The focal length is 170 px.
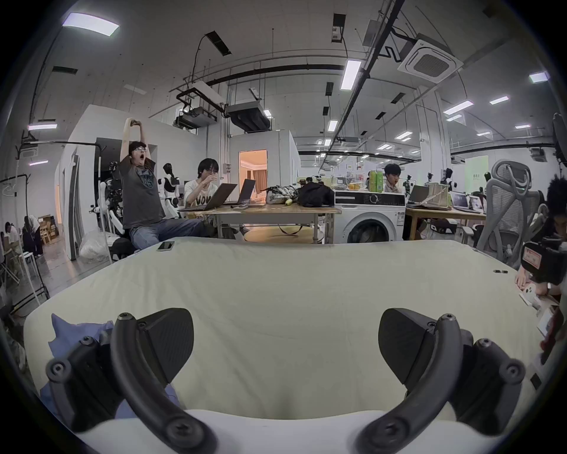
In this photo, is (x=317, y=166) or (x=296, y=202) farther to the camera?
(x=317, y=166)

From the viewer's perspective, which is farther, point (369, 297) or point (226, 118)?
point (226, 118)

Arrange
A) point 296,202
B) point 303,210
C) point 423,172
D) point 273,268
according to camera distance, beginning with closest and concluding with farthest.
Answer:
point 273,268 → point 303,210 → point 296,202 → point 423,172

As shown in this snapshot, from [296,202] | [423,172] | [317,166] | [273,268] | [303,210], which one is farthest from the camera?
[317,166]

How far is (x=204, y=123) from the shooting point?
4740 mm

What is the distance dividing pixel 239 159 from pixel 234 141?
0.762 metres

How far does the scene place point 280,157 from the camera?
576.3 cm

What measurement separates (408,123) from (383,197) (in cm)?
719.0

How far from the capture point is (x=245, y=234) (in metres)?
1.658

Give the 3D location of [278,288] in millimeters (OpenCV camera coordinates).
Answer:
(-15, 177, 465)

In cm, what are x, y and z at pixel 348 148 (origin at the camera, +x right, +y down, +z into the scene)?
(311.5, -378.5, 709.3)

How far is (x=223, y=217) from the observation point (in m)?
1.237

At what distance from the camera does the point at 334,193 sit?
1139 millimetres

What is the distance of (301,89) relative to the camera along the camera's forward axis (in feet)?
16.726

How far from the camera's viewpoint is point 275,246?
86.4cm

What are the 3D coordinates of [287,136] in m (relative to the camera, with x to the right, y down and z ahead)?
(0.128, -3.322, 5.594)

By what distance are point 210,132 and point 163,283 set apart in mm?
6271

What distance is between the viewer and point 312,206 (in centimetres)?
110.3

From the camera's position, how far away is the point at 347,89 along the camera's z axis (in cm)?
301.1

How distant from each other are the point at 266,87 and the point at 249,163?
3142mm

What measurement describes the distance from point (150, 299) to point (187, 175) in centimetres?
542.2

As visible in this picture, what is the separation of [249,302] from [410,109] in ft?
26.536

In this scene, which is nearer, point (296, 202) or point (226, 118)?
point (296, 202)
